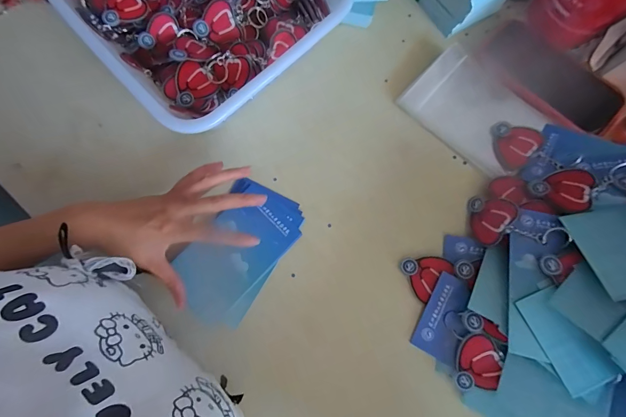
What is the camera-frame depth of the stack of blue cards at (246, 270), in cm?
36.9
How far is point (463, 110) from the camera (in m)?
0.396
